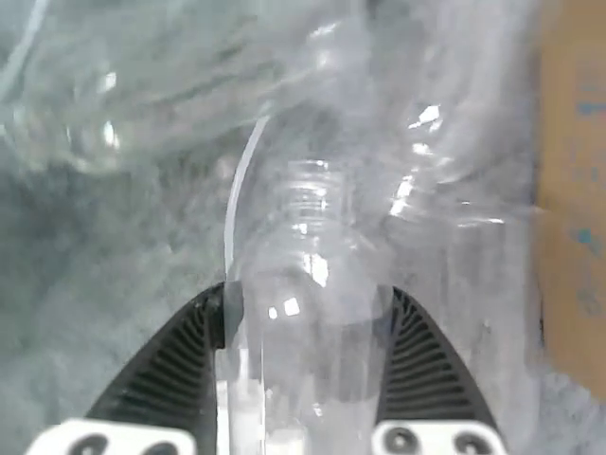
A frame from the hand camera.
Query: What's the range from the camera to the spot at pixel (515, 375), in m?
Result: I'd estimate 0.187 metres.
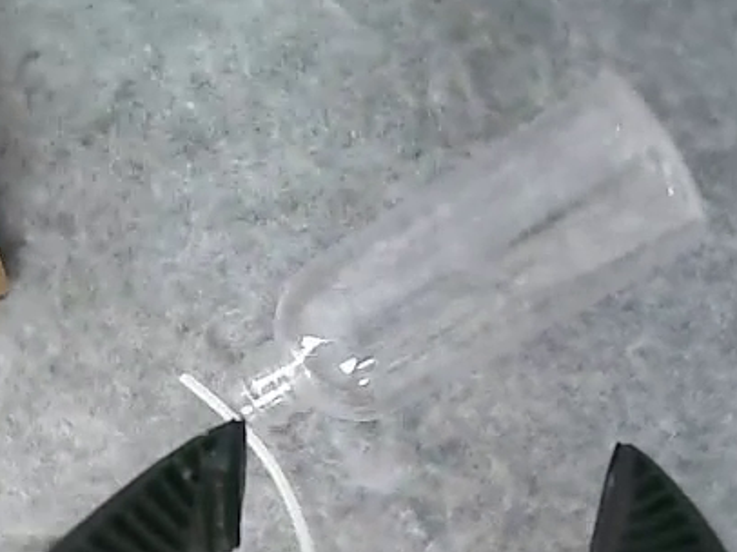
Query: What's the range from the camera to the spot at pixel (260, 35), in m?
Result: I'd estimate 0.217 metres.
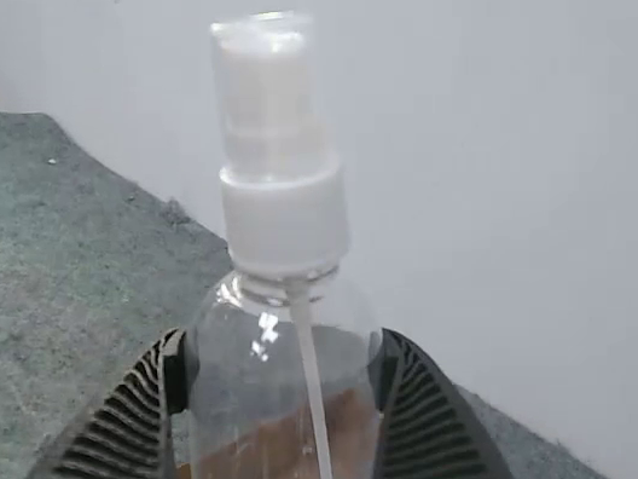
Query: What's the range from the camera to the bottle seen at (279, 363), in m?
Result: I'd estimate 0.111 metres.
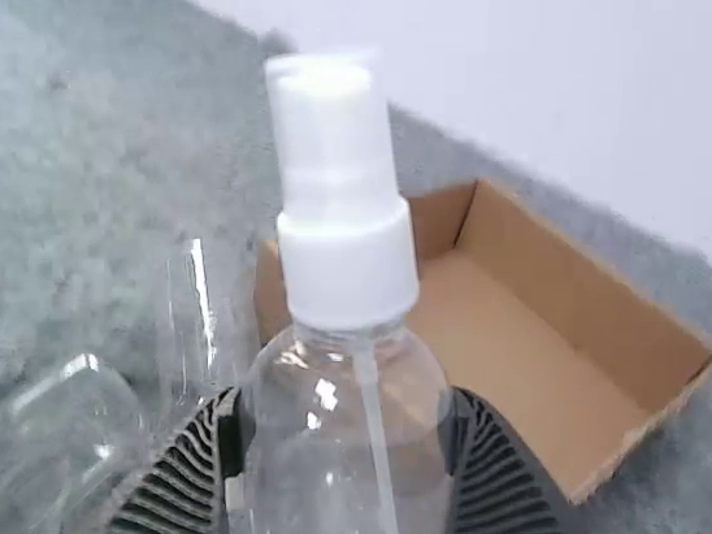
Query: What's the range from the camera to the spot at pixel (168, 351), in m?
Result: I'd estimate 0.271 metres.
